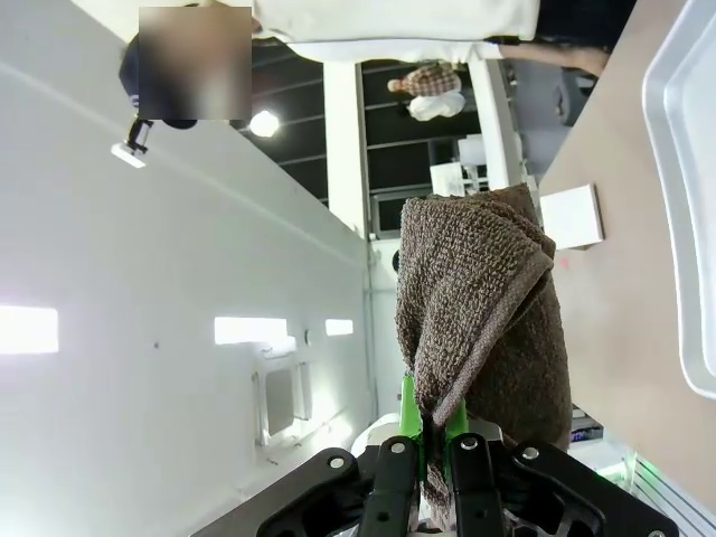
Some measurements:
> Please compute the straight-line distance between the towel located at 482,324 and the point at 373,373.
The actual distance between the towel located at 482,324 and the point at 373,373 is close to 18.5 ft.
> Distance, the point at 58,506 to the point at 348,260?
A straight line from the point at 58,506 to the point at 348,260 would be 14.7 ft long.
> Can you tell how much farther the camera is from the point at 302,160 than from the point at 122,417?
Relative to the point at 122,417, the point at 302,160 is further back by 13.9 ft.
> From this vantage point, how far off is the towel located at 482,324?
Along the camera's viewing axis, the towel located at 482,324 is 0.4 ft out.
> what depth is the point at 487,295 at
Looking through the camera, the point at 487,295 is about 0.4 ft away.
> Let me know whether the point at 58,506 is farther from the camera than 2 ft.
yes
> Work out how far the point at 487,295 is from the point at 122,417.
The segment joining the point at 487,295 and the point at 122,417 has a length of 6.9 ft.
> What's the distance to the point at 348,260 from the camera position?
The estimated depth of the point at 348,260 from the camera is 17.5 ft.
